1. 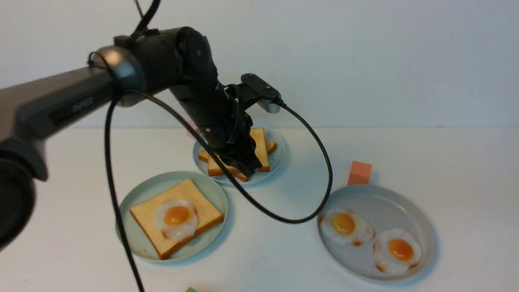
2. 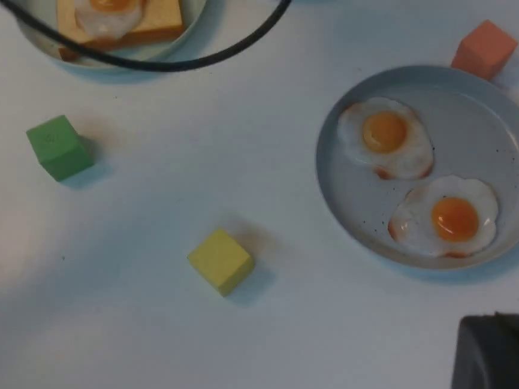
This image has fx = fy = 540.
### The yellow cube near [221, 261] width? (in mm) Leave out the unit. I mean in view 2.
44

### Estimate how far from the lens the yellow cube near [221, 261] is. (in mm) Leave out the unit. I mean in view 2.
405

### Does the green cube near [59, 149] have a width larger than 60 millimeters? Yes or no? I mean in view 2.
No

